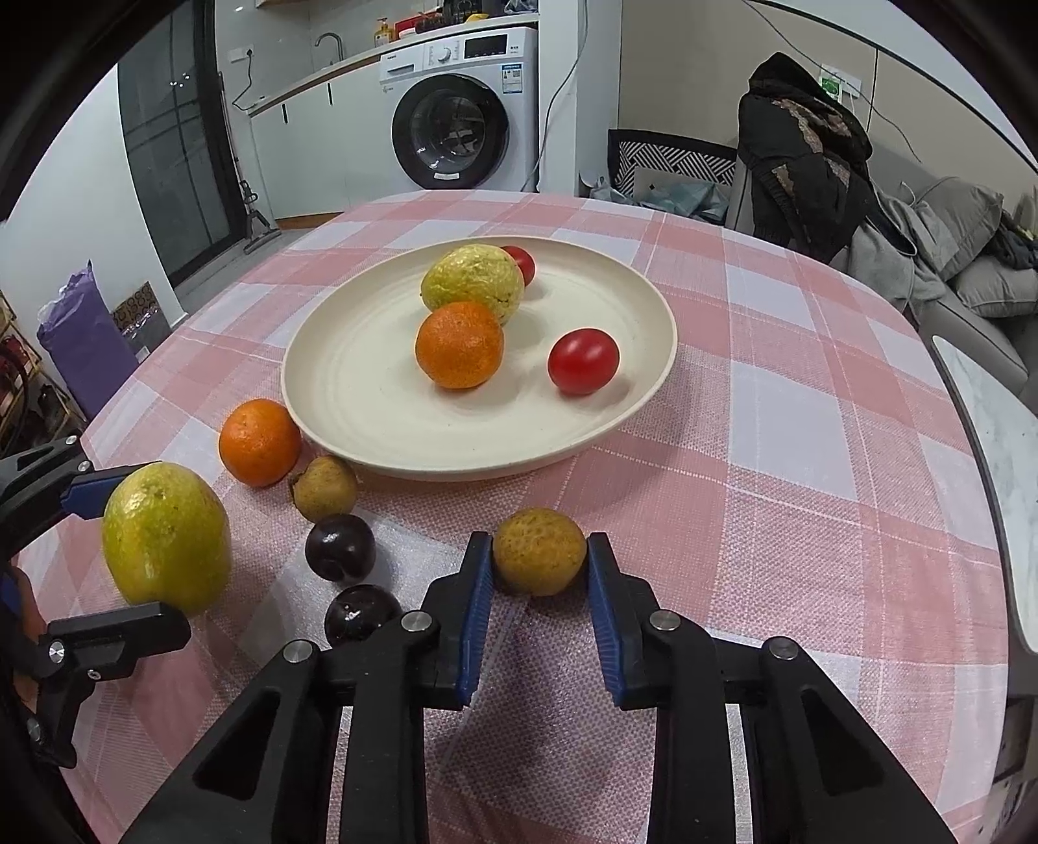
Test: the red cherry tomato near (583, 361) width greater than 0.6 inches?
Yep
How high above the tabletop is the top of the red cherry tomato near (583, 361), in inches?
Its top is 1 inch up.
